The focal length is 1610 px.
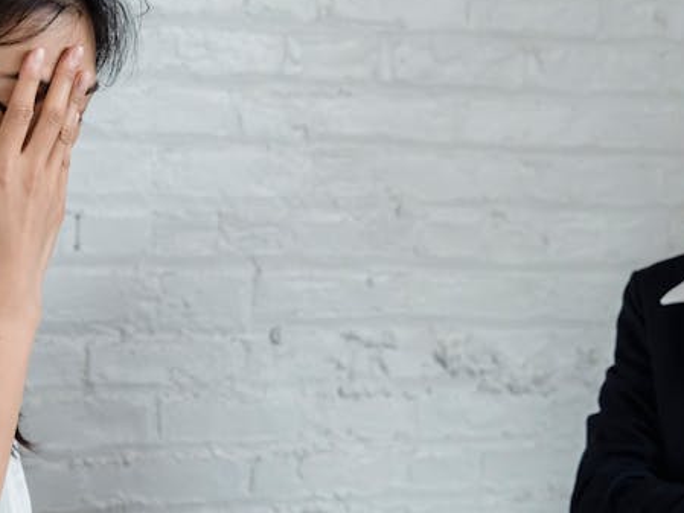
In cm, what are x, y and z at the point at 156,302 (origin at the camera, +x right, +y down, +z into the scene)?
(-29, 7, 252)

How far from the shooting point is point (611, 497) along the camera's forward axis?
6.47 ft

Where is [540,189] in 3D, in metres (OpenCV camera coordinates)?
(0.34, -0.12, 2.76)

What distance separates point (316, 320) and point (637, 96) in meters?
0.70

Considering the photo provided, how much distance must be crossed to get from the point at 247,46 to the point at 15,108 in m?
1.09

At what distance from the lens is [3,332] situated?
1420 millimetres

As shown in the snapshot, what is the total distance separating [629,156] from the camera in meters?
2.81

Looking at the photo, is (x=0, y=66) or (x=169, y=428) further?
(x=169, y=428)

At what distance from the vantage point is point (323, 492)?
266 cm

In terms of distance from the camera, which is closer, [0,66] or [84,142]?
[0,66]

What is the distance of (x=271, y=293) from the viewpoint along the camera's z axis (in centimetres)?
260

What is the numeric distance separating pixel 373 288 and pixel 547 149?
1.29 ft

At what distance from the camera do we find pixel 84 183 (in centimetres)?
246

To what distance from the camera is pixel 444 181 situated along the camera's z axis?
269cm

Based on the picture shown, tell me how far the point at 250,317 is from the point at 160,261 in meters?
0.18

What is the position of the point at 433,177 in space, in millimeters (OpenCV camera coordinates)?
(153, -133, 2687)

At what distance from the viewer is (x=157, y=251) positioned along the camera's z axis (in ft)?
8.26

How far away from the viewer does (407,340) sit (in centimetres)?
269

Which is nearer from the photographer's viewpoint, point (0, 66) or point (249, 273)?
point (0, 66)

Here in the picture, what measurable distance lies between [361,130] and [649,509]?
956 millimetres

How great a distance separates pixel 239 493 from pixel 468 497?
41 cm
